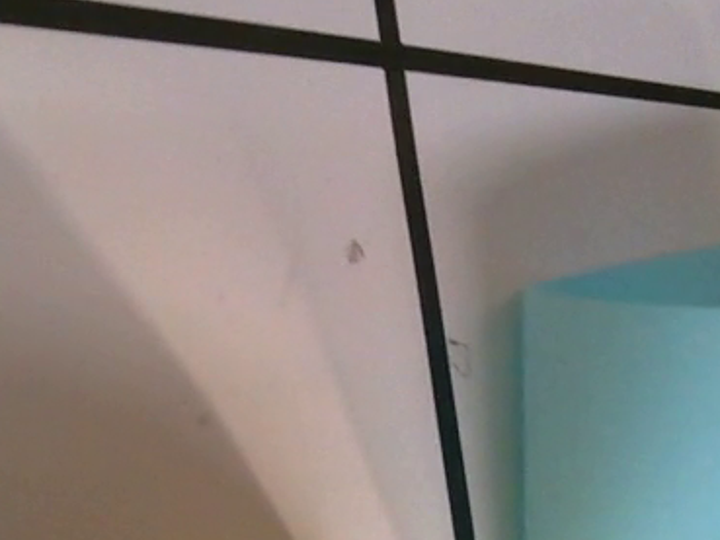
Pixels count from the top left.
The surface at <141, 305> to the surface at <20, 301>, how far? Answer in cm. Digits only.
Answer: 1.3
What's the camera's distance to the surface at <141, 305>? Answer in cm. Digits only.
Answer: 8.5
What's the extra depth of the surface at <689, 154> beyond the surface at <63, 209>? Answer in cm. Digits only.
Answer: 7.5
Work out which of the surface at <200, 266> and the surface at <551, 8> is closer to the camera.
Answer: surface at <200, 266>
